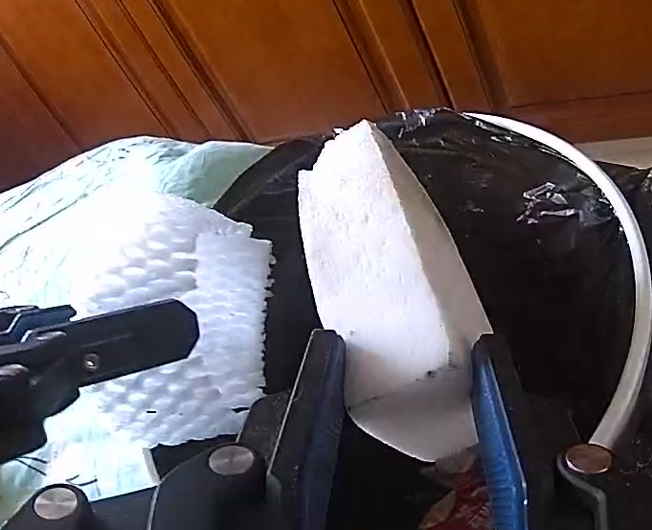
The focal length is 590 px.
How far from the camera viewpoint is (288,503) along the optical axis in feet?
0.25

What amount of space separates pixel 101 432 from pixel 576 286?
23.5 cm

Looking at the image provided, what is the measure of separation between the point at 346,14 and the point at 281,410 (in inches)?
30.14

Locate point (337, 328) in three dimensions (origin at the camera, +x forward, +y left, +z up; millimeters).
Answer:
(135, -3, -15)

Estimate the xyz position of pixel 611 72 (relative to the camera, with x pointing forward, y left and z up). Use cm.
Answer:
(70.5, -38.6, 25.8)

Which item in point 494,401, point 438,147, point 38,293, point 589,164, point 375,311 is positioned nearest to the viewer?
point 494,401

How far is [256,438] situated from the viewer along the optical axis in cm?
9.1

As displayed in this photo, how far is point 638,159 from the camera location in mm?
806

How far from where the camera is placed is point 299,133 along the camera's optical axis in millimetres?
992

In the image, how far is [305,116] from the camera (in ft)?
3.12

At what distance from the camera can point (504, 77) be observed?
30.45 inches

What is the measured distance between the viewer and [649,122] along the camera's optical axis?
749 mm

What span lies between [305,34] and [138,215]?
71.2cm

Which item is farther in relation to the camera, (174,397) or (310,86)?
(310,86)

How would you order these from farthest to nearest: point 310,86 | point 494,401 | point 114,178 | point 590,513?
point 310,86, point 114,178, point 494,401, point 590,513

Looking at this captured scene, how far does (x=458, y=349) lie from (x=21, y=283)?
39.8 centimetres

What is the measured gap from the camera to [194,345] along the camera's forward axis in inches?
6.60

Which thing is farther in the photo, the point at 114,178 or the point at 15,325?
the point at 114,178

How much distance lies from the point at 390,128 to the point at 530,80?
23.81 inches

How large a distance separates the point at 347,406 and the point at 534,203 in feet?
0.51

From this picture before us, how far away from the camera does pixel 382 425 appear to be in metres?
0.12

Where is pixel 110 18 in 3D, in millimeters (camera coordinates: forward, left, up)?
(898, 380, 404)

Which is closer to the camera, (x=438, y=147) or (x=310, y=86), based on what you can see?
(x=438, y=147)
